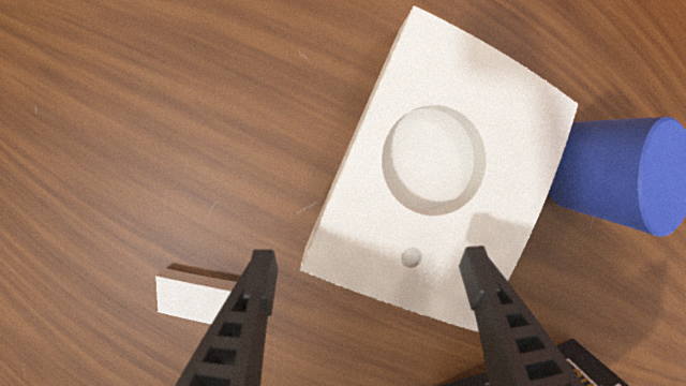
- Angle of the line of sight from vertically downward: 8 degrees
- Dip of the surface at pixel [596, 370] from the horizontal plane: 90 degrees
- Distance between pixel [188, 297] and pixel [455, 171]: 140 mm
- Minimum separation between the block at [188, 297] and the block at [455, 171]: 34 mm
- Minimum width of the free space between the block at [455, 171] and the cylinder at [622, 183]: 9 mm
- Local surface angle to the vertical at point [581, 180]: 0 degrees
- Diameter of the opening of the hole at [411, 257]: 9 mm
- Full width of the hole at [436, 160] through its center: 43 mm
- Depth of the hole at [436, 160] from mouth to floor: 13 mm
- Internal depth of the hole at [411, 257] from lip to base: 4 mm
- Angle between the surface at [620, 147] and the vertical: 0 degrees
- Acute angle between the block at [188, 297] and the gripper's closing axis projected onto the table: 8 degrees
